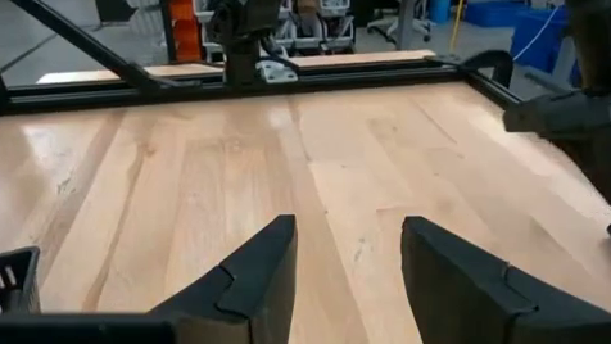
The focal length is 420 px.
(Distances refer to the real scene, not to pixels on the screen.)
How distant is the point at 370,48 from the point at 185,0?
1.632 meters

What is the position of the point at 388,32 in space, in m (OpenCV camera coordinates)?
(0.713, -1.204, 3.548)

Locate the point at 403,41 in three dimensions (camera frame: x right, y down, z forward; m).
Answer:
(0.639, -0.851, 2.681)

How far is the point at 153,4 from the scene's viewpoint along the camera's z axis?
2.387 m

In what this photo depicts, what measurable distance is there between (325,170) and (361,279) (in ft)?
0.531

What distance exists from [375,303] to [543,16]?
3.393 m

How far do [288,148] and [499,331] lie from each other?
1.467 ft

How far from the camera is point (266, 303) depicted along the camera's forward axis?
0.223 feet

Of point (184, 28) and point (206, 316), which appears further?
point (184, 28)

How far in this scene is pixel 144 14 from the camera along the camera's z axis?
8.057 ft

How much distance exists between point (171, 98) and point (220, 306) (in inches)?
24.01

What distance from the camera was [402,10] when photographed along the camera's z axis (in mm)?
2523

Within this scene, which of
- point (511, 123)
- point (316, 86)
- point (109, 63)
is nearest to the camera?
point (511, 123)

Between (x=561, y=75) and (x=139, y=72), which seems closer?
(x=139, y=72)

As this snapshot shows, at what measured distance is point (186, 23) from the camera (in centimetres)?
231.5

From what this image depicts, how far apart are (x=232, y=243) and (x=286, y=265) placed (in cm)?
28.6

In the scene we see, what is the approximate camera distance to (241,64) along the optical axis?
0.623 m

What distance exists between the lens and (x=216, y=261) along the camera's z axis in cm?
34.5

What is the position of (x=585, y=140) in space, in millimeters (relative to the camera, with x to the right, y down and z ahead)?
(198, -22, 290)

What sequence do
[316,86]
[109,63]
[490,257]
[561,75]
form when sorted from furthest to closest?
1. [561,75]
2. [316,86]
3. [109,63]
4. [490,257]

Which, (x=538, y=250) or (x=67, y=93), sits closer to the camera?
(x=538, y=250)

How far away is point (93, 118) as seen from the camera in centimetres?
58.7

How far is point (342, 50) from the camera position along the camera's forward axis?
7.734 feet
